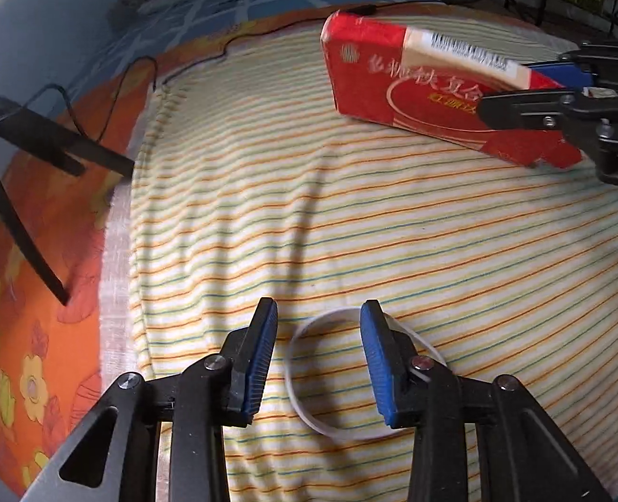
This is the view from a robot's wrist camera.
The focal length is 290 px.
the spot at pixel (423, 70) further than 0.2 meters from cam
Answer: nope
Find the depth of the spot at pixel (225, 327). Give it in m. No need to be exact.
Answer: approx. 0.13 meters
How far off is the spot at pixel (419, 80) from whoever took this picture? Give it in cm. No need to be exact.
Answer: approx. 12 centimeters
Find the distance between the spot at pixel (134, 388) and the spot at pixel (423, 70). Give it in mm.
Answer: approx. 165 millimeters
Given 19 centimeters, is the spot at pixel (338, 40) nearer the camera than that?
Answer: yep
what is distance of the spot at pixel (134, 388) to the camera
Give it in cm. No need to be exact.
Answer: approx. 6 centimeters
